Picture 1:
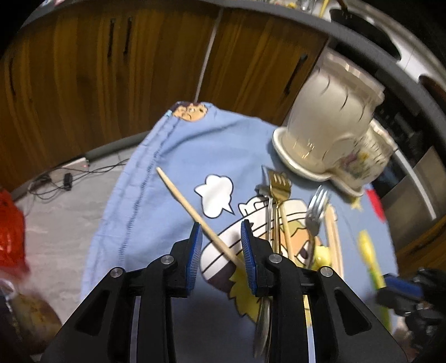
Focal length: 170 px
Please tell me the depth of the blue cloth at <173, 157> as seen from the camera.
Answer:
170 millimeters
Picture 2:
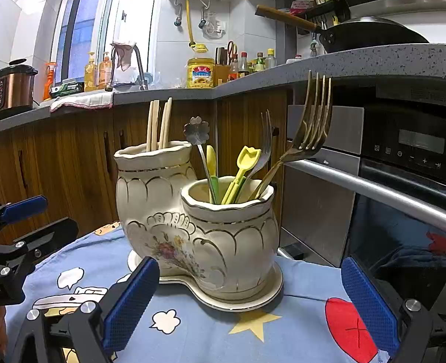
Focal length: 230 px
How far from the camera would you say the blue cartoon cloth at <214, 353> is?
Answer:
152 millimeters
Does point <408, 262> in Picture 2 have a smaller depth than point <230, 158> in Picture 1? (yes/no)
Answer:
No
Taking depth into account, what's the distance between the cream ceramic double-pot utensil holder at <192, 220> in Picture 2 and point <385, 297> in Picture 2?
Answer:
147 millimeters
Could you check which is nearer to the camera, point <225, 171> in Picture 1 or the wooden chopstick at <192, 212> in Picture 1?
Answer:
The wooden chopstick at <192, 212> in Picture 1
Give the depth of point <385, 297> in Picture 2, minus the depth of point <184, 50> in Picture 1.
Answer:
-482 millimeters
